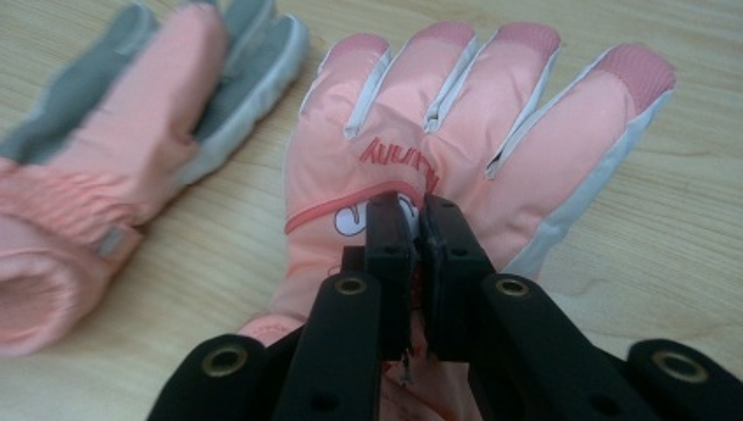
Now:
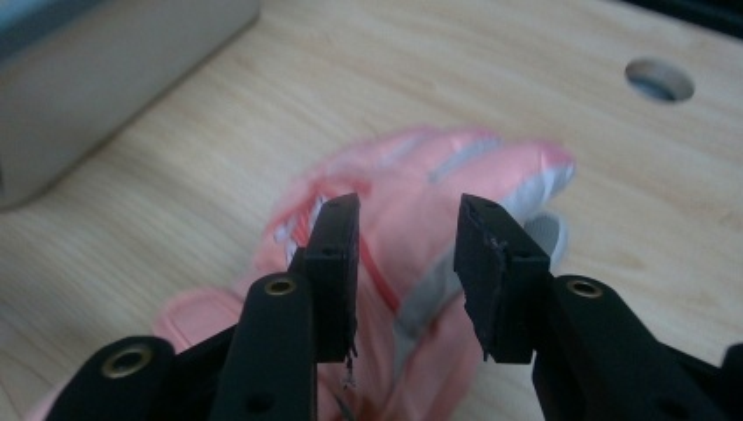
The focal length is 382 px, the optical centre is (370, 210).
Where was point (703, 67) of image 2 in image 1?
out of view
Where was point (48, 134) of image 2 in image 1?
out of view
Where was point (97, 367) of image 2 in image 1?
on the gripper
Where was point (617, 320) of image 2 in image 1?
on the gripper
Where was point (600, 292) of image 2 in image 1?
on the gripper
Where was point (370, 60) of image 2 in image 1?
out of view
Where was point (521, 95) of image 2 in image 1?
out of view
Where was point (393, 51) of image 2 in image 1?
out of view
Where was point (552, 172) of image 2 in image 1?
moved
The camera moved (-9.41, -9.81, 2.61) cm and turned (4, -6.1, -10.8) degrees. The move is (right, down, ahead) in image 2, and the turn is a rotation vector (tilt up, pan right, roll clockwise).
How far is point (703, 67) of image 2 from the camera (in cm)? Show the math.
In image 1: out of view, so can't triangulate
Depth by eye ~ 29.8 cm
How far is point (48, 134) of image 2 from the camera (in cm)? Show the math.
In image 1: out of view, so can't triangulate
Depth by eye ~ 21.3 cm
